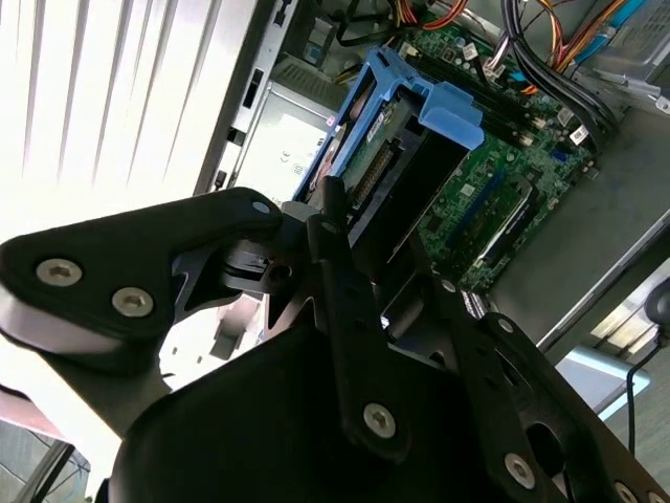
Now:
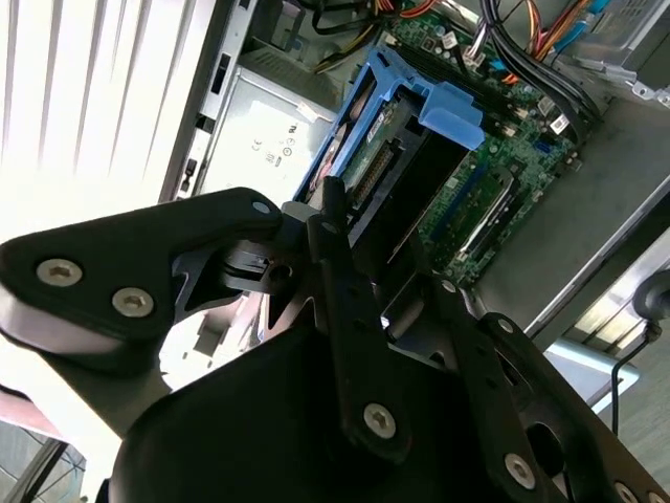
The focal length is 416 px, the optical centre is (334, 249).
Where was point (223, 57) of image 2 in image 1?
[256, 72]
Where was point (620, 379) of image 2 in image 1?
[632, 385]
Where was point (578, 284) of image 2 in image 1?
[597, 293]
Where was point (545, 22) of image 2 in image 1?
[565, 34]
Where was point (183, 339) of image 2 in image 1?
[197, 342]
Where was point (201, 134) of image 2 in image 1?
[231, 147]
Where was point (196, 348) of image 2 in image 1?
[212, 353]
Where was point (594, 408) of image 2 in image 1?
[602, 411]
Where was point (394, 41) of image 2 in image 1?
[415, 52]
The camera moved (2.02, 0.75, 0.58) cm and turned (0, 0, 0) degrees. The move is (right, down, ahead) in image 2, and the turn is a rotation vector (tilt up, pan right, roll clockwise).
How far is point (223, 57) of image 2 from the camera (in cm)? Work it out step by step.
In image 1: (256, 72)
Lens distortion: small
Corrected for the turn = (256, 72) rotated by (0, 0, 0) degrees = (256, 72)
Shift in x = 256 - 223 = 33 px
Pixels from centre = 256 - 334 = -78 px
Depth = (focal length * move right - pixels from centre * move ahead) / shift = (416 * 2.02 - (-78) * 0.58) / 33 = (840.32 - (-45.24)) / 33 = 885.56 / 33 = 26.8 cm
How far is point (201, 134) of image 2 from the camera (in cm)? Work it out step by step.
In image 1: (231, 147)
Lens distortion: small
Corrected for the turn = (231, 147) rotated by (0, 0, 0) degrees = (231, 147)
Shift in x = 231 - 201 = 30 px
Pixels from centre = 231 - 334 = -103 px
Depth = (focal length * move right - pixels from centre * move ahead) / shift = (416 * 2.02 - (-103) * 0.58) / 30 = (840.32 - (-59.74)) / 30 = 900.06 / 30 = 30.0 cm
